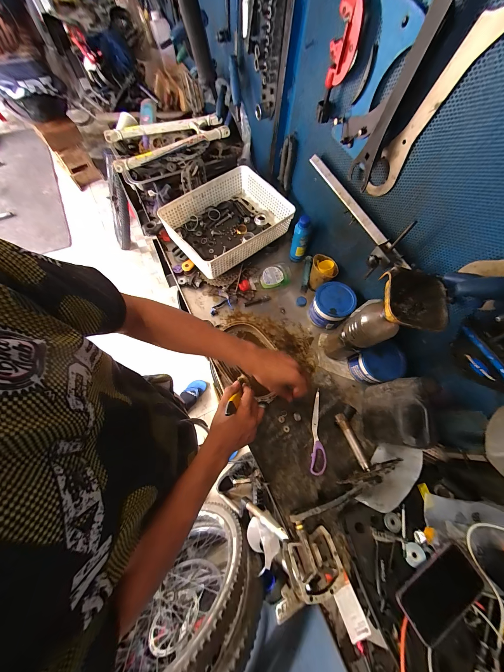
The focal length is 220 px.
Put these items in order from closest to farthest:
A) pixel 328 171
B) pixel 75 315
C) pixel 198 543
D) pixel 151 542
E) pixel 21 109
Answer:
pixel 75 315, pixel 151 542, pixel 328 171, pixel 198 543, pixel 21 109

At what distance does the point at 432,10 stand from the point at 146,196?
796 mm

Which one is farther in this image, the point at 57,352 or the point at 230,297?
the point at 230,297

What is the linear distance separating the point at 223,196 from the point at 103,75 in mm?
901

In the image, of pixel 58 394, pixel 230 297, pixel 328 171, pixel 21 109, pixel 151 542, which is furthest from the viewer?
pixel 21 109

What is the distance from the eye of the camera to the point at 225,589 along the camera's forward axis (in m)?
0.704

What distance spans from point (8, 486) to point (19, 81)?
2377 millimetres

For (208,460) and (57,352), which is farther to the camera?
(208,460)

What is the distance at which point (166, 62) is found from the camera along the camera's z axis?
3.291ft

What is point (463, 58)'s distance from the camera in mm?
273

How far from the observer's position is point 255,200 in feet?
2.464

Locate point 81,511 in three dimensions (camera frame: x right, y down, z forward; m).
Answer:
(-0.154, 0.159, 0.203)

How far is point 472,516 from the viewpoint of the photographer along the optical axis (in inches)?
16.90

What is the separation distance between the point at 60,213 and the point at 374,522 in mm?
2764

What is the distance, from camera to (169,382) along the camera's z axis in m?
0.630

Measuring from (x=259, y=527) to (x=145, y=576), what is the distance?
752mm

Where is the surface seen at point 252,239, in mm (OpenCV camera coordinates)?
(3, -262, 612)

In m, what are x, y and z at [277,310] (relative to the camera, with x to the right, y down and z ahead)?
(0.076, -0.077, 0.673)

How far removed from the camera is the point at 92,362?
282mm

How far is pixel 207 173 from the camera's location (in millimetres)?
811

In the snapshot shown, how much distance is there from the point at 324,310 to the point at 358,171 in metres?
0.295

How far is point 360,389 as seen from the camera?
60.4 cm

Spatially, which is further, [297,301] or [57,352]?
[297,301]
